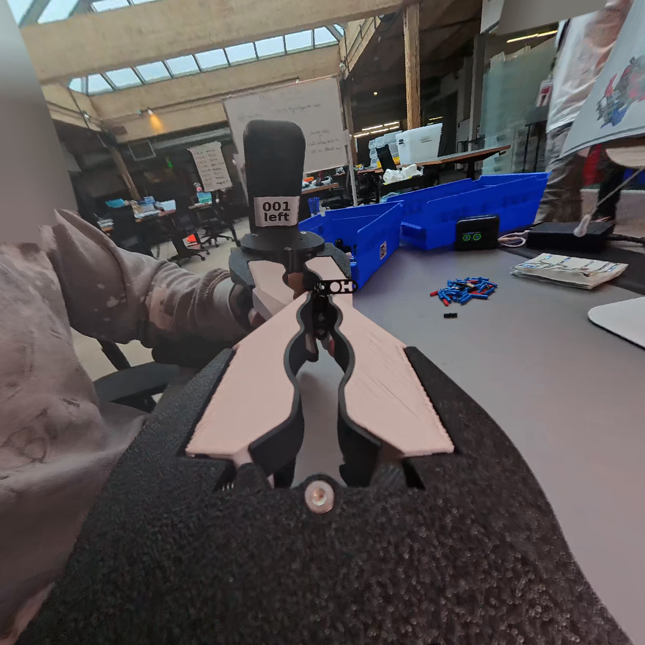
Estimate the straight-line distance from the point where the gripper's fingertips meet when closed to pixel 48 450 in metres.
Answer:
0.230

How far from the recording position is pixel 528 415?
0.690ft

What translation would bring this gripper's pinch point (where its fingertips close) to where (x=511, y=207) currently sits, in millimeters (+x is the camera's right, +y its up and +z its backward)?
(411, 236, -436)

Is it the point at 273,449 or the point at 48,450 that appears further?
the point at 48,450

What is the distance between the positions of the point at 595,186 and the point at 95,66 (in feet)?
21.259

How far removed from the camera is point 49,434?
0.201 meters

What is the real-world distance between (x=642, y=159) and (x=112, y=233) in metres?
3.860

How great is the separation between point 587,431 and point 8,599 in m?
0.366

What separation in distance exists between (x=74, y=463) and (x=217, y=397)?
0.713ft

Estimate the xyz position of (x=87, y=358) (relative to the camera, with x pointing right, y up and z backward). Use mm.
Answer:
(-817, -126, -941)

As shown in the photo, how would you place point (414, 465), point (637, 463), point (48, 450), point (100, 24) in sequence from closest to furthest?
point (414, 465) < point (637, 463) < point (48, 450) < point (100, 24)

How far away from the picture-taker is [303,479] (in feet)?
0.657

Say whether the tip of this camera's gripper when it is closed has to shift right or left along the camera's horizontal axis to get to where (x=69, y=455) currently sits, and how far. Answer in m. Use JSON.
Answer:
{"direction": "left", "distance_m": 0.194}

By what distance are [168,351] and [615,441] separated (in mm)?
472

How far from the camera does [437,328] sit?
0.335 m

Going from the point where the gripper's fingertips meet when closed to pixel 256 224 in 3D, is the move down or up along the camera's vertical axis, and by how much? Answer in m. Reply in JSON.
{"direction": "up", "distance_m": 0.075}

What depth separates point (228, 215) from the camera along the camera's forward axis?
420.0 cm

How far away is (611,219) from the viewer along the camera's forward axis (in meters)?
2.069

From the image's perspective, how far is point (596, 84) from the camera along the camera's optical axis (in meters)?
0.293

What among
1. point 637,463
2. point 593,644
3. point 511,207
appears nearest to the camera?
point 593,644

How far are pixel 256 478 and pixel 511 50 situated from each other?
6.690 meters

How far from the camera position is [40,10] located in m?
3.809

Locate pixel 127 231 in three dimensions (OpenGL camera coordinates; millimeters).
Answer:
(-2260, 1047, -3131)

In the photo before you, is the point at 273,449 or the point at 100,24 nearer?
the point at 273,449

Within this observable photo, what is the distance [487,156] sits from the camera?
9.332 ft

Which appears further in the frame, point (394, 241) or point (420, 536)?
point (394, 241)

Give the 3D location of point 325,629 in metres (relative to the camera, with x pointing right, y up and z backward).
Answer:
(0.000, -0.043, -0.038)
